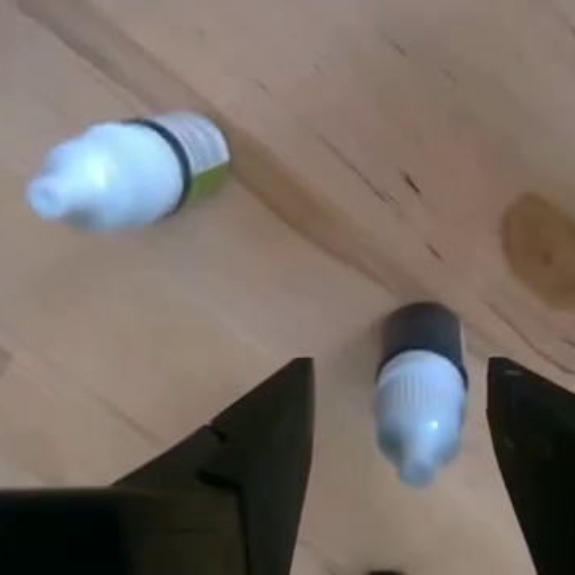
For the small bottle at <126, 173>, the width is 18 millimeters.
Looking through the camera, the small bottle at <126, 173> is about 82 millimeters away.
